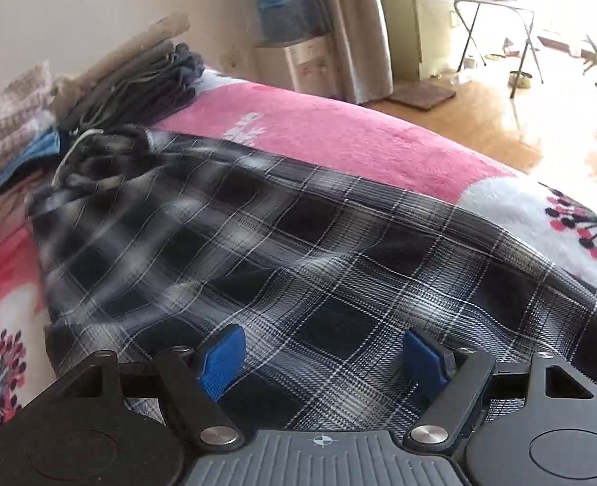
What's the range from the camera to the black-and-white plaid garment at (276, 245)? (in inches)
~8.3 inches
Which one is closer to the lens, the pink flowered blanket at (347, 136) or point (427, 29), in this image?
the pink flowered blanket at (347, 136)
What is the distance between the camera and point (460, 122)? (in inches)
~49.0 inches
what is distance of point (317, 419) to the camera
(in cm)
~13.5 centimetres
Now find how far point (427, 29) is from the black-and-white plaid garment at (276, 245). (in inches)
~66.9 inches
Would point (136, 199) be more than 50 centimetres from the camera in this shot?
no
